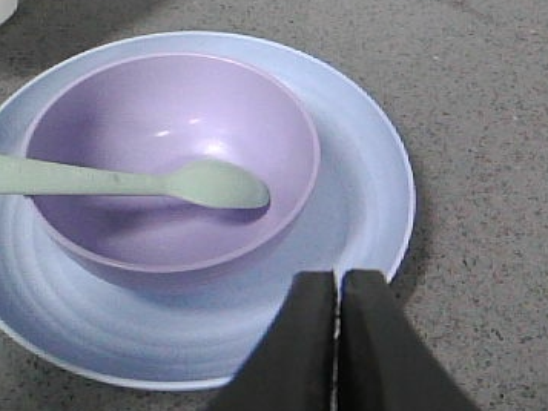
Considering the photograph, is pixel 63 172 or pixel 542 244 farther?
pixel 542 244

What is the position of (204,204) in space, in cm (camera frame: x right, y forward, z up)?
(-3.3, 37.0, 0.1)

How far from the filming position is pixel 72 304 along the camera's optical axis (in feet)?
1.16

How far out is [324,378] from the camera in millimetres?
89

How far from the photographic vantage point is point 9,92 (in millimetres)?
450

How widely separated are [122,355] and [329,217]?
122 millimetres

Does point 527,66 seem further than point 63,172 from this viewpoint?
Yes

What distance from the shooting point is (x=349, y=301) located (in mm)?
105

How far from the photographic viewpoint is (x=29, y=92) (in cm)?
41.2

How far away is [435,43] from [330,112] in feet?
0.38

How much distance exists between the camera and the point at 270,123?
39.1 centimetres

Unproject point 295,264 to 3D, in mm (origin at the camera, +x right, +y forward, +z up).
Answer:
(11, 376, -29)

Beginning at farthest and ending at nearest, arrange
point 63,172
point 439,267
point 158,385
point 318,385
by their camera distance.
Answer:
point 439,267 > point 63,172 > point 158,385 > point 318,385

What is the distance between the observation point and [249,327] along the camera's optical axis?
352 millimetres

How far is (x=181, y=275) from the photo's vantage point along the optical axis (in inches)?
12.28

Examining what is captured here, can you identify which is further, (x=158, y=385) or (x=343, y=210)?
(x=343, y=210)

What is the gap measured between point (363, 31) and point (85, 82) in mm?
202

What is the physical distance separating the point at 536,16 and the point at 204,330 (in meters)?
0.33

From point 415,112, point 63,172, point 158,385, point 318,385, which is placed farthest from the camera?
point 415,112

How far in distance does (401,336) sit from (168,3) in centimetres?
44.5

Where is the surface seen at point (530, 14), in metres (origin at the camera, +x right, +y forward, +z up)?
(0.182, 0.520, 0.136)

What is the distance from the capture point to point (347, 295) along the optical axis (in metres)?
0.11

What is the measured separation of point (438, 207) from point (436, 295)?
0.180 ft
